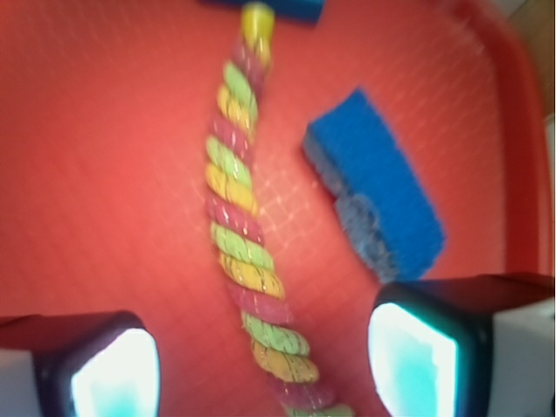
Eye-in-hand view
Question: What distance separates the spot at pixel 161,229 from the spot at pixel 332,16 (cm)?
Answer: My estimate is 12.6 centimeters.

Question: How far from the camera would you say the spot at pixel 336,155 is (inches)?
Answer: 3.9 inches or so.

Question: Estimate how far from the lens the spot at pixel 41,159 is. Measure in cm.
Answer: The depth is 10.8 centimeters.

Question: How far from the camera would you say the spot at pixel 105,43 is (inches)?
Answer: Estimated at 4.7 inches.

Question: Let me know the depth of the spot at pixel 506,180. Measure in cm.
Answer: It's roughly 12.7 centimeters from the lens.

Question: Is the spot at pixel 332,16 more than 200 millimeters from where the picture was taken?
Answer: no

